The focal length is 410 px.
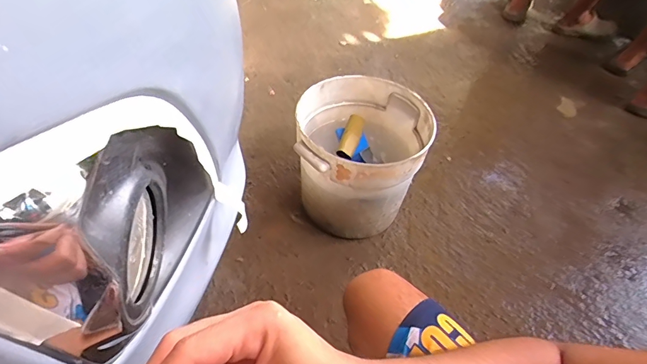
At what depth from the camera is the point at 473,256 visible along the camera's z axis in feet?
3.37

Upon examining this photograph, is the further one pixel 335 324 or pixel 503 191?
pixel 503 191

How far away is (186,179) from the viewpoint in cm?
37.6

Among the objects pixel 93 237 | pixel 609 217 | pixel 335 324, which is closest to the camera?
pixel 93 237

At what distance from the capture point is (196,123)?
1.067 feet

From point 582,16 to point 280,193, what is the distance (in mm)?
1632

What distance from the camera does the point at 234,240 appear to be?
3.326 ft

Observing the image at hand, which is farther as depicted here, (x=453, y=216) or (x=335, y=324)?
(x=453, y=216)

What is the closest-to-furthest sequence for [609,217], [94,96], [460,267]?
[94,96], [460,267], [609,217]

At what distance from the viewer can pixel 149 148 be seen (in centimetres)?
28.4

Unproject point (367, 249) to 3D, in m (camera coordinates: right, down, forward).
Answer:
(0.109, 0.169, 1.019)

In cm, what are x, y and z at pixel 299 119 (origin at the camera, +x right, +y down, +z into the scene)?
(-5.6, -14.5, 94.6)

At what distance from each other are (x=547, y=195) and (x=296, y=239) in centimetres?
73.3

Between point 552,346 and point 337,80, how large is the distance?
2.498ft

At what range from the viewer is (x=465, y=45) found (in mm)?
1643

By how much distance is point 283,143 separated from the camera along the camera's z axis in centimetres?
124.2

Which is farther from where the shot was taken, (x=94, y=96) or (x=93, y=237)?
(x=93, y=237)

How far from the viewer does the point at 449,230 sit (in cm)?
108.0

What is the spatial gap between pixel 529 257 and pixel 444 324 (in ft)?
1.84

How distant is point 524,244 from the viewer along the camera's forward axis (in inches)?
41.64

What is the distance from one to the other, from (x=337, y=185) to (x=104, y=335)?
2.094 feet

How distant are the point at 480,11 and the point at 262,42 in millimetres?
966

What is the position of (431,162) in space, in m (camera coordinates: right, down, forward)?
(0.324, -0.060, 1.227)
